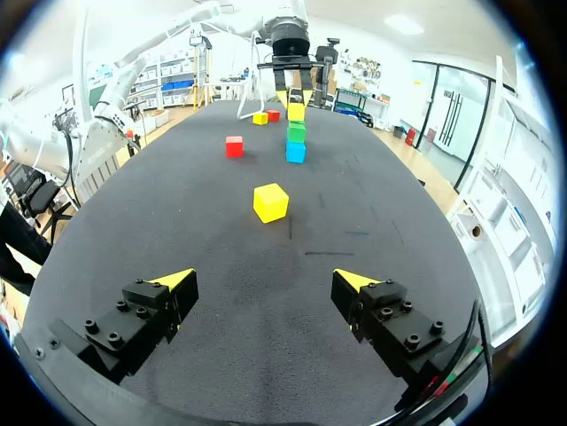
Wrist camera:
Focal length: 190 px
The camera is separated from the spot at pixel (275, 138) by four hundred thirteen millimetres.
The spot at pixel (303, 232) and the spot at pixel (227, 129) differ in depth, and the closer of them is the spot at pixel (303, 232).
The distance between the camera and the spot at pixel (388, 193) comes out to two hundred eighty-seven millimetres.
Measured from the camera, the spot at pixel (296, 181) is two hundred eighty-six millimetres away.
